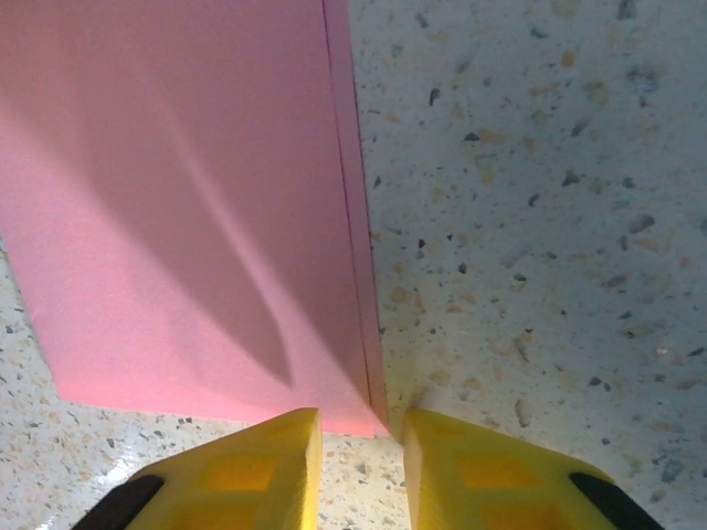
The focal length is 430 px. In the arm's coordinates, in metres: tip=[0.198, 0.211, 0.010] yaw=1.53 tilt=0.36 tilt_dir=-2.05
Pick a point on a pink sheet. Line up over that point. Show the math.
Pink sheet: pixel (185, 225)
Going straight down, the gripper lands at: (365, 421)
Error right in the picture: about -0.041 m
Error up in the picture: about 0.041 m
Picture right, in the arm's axes = (cos(yaw), sin(yaw)) = (cos(1.53), sin(1.53)) = (0.041, 0.999)
Picture up, in the arm's axes = (-sin(yaw), cos(yaw)) = (-0.999, 0.041)
Move = error right * picture right + error up * picture up = -0.041 * (0.041, 0.999) + 0.041 * (-0.999, 0.041) = (-0.043, -0.039) m
Target = tip + move = (0.198, 0.211) + (-0.043, -0.039) = (0.155, 0.172) m
Distance to move = sqrt((-0.043)^2 + (-0.039)^2) = 0.058 m
Lined up before moving (within 0.02 m)? 0.058 >= 0.02, so no
